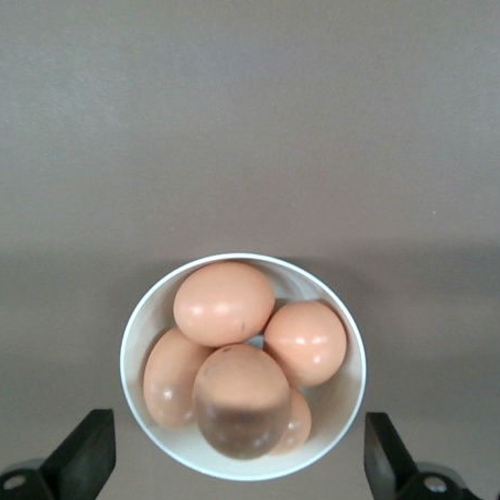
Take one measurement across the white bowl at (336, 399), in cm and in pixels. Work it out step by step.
True span ≈ 12.0 cm
Edge pixels: (120, 367), (366, 367)
Span in pixels = 366 − 120 = 246 px
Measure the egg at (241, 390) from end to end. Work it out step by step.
True span ≈ 4.8 cm
Edge pixels: (241, 344), (241, 458)
Span in pixels = 458 − 344 = 114 px
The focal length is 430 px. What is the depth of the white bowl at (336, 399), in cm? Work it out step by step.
Distance = focal length × true span / span in pixels = 430 × 12.0 / 246 = 21.0 cm
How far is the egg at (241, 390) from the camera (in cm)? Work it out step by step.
Distance = focal length × true span / span in pixels = 430 × 4.8 / 114 = 18.1 cm
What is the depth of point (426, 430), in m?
0.260
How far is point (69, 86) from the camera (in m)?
0.224
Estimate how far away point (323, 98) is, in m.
0.222
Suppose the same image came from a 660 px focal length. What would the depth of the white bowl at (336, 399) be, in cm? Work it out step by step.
Distance = focal length × true span / span in pixels = 660 × 12.0 / 246 = 32.2 cm
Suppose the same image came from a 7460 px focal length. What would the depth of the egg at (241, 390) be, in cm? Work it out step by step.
Distance = focal length × true span / span in pixels = 7460 × 4.8 / 114 = 314.1 cm
